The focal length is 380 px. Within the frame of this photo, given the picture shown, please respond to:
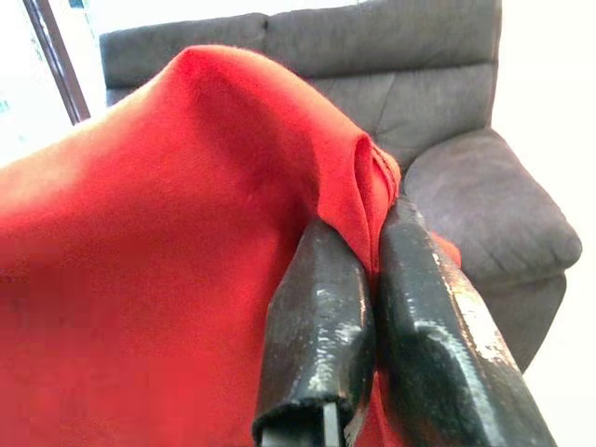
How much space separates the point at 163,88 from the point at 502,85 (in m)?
1.26

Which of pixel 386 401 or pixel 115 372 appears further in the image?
pixel 115 372

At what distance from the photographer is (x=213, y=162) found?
0.285ft

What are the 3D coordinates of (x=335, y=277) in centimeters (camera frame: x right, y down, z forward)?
(0.6, 0.9, 6.0)

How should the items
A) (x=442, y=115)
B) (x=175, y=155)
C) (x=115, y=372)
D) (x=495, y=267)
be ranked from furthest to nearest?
(x=442, y=115) > (x=495, y=267) > (x=115, y=372) > (x=175, y=155)

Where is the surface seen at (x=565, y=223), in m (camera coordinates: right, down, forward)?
(0.465, 0.008, 0.653)

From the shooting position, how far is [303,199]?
0.08 meters

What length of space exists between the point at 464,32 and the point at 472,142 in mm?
285

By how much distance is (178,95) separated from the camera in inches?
3.10

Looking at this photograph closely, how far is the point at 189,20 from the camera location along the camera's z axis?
1.20 m

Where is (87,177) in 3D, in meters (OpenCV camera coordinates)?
(-0.048, -0.010, 0.085)

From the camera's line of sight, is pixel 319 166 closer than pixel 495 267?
Yes

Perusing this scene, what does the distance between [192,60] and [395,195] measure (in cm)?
5.1

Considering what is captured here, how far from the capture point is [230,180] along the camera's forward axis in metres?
0.09

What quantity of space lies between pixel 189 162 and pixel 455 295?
6.2 cm

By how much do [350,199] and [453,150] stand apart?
0.99m

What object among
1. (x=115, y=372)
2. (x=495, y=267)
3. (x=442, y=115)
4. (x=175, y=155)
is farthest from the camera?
(x=442, y=115)

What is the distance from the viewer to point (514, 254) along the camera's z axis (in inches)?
24.86

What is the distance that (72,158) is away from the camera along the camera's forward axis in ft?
0.29

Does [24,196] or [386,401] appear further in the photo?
[24,196]

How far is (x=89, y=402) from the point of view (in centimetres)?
11.4

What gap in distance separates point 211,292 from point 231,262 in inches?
0.40

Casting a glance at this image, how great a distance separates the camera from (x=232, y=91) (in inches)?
2.99
